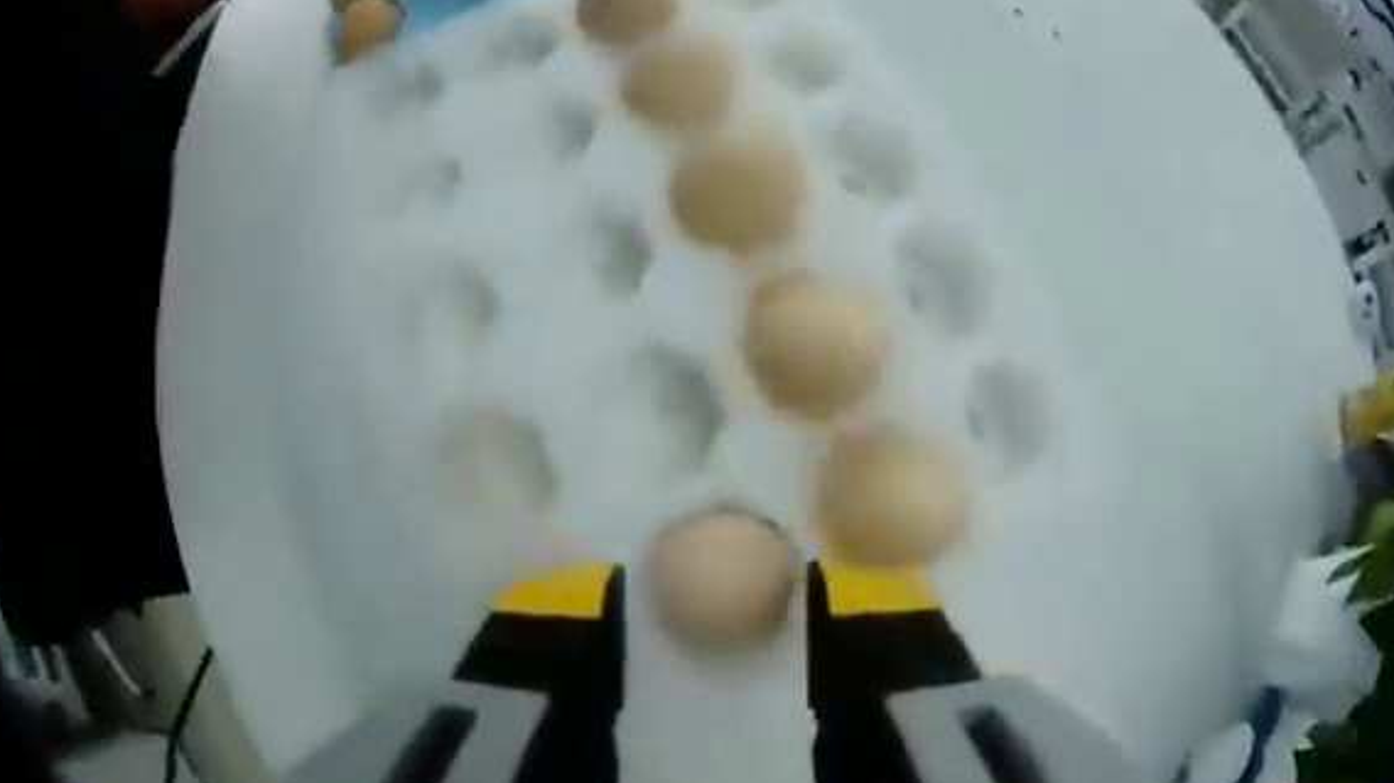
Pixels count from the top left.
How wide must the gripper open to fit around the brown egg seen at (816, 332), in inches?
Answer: 1.6
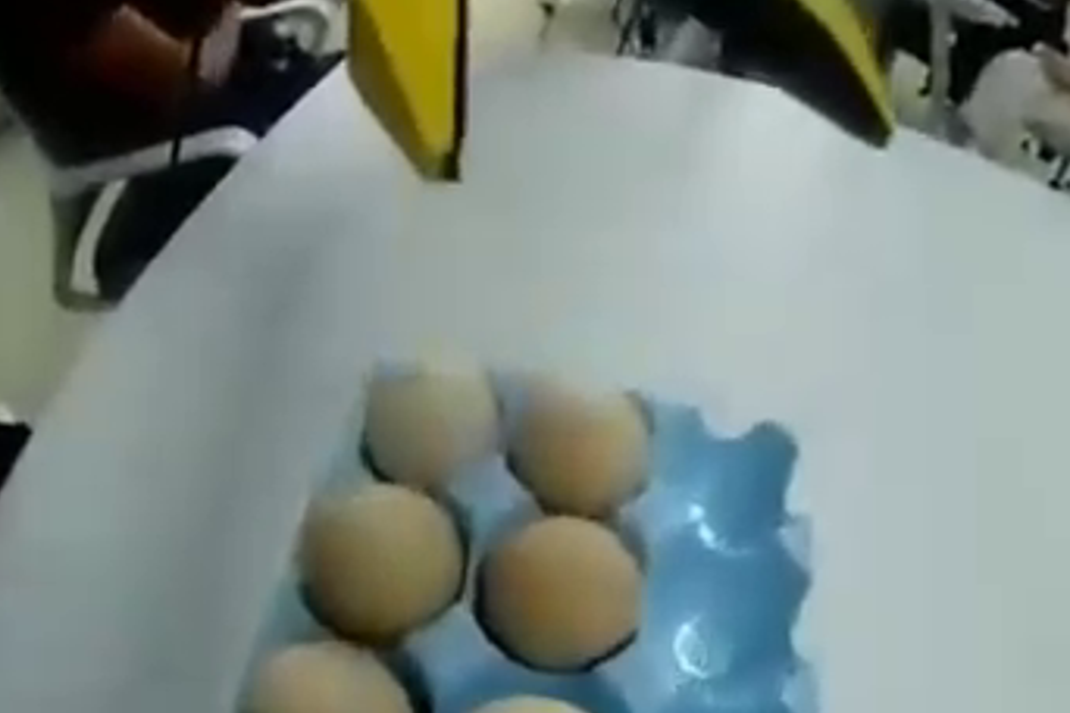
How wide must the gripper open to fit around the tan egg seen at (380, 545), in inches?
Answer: 1.6
